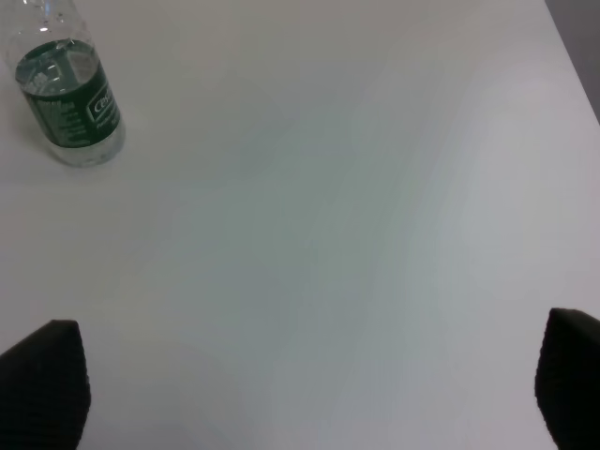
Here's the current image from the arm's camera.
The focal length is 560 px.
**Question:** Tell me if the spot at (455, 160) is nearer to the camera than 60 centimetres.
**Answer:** Yes

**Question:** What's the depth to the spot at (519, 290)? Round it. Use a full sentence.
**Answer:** The distance between the lens and the spot at (519, 290) is 38 centimetres.

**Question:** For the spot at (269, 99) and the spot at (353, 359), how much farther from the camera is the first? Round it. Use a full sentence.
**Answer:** From the viewpoint, the spot at (269, 99) is farther than the spot at (353, 359) by approximately 14 centimetres.

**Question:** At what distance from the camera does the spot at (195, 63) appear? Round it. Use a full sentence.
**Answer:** The estimated depth of the spot at (195, 63) from the camera is 52 centimetres.

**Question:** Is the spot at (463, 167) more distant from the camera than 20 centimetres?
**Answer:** Yes

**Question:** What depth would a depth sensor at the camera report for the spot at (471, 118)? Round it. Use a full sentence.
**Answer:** By my estimate, the spot at (471, 118) is 48 centimetres from the camera.

